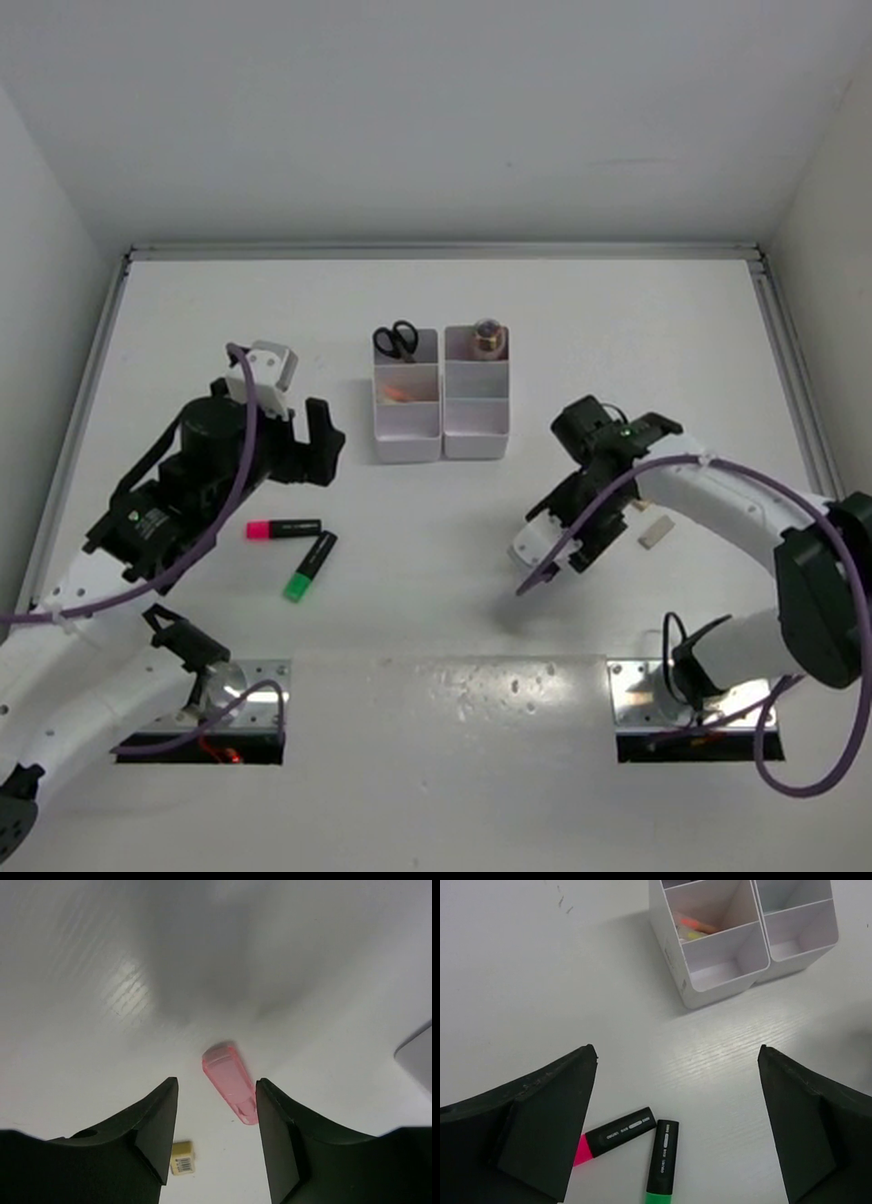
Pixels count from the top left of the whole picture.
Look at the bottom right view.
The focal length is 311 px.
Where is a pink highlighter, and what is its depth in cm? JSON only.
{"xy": [612, 1133], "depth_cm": 32.8}
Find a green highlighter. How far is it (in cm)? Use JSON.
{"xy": [662, 1157], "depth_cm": 32.8}
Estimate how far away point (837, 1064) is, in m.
0.398
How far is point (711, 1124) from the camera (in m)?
0.356
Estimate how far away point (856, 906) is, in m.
0.472
